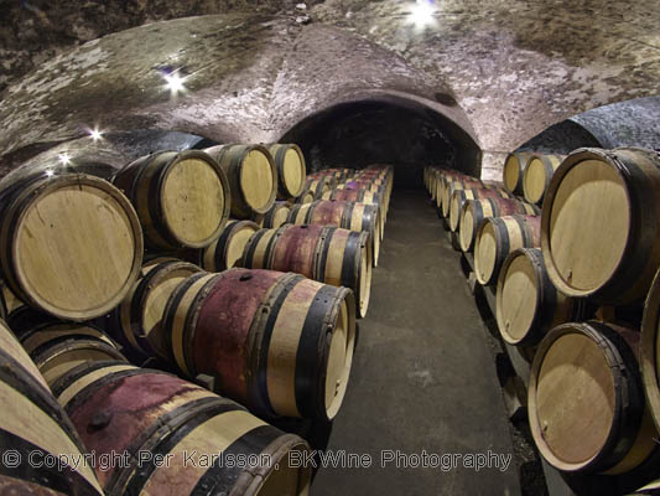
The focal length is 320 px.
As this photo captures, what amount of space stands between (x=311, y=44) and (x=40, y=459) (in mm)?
5777

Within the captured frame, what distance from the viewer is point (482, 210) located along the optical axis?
381 cm

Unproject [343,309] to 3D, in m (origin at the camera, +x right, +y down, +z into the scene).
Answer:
(0.09, 0.39, 2.02)

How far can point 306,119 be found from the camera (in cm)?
934

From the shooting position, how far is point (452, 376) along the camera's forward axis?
266 cm

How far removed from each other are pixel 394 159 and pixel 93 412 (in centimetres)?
1406

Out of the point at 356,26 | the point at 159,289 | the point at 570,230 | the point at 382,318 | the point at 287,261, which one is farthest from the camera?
the point at 356,26

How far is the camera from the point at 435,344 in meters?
3.05

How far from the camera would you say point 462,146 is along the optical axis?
10.6m

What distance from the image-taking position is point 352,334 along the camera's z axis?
7.24 feet

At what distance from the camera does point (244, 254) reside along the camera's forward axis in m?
2.80

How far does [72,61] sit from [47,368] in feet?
11.3

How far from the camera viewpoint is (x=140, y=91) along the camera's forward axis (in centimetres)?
517

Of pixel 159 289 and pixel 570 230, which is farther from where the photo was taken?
pixel 159 289

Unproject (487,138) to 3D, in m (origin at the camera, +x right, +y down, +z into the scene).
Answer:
(3.58, -2.49, 7.27)

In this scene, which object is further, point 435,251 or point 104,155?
point 104,155

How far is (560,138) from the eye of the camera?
10406 millimetres

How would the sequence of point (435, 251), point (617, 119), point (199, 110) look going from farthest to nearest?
1. point (617, 119)
2. point (199, 110)
3. point (435, 251)

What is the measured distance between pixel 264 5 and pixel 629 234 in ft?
12.8

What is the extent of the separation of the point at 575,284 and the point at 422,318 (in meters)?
1.94

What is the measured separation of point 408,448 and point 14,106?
5132 mm

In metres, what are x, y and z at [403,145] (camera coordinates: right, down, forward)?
(3.15, -4.40, 13.78)

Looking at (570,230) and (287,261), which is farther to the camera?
(287,261)
